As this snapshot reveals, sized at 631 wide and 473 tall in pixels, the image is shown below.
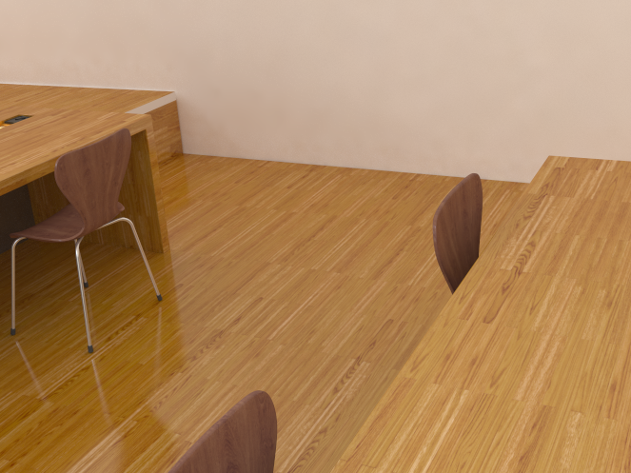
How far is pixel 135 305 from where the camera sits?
3.20 m

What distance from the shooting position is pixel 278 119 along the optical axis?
4.65 meters

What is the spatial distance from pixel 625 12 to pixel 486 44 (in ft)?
2.05

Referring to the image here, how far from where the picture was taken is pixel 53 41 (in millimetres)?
5131

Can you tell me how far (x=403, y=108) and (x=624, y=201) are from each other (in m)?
2.17

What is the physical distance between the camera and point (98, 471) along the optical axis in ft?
7.50

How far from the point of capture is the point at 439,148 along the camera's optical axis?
4303mm

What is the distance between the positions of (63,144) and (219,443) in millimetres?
2114

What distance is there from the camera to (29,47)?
17.2 feet

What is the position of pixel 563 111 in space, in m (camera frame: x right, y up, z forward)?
(1.16, 0.58, 3.97)

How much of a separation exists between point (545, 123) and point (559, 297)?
242 cm

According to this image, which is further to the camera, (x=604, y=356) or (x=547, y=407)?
(x=604, y=356)

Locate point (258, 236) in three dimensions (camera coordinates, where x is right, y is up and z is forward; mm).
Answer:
(-254, 0, 3747)

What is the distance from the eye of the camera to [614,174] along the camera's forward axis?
7.96 ft

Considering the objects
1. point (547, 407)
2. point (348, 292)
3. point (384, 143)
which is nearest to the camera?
point (547, 407)

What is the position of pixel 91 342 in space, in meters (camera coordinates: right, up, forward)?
(-0.79, -0.37, 2.95)

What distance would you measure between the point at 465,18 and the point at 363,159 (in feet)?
3.04

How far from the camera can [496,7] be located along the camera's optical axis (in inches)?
154

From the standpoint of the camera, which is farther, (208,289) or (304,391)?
(208,289)

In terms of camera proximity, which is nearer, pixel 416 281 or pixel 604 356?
pixel 604 356

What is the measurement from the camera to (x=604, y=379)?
4.85 ft

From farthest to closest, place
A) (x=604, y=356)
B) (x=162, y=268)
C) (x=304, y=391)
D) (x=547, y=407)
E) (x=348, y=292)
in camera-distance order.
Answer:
(x=162, y=268) > (x=348, y=292) > (x=304, y=391) > (x=604, y=356) > (x=547, y=407)

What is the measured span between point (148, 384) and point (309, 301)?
0.73 m
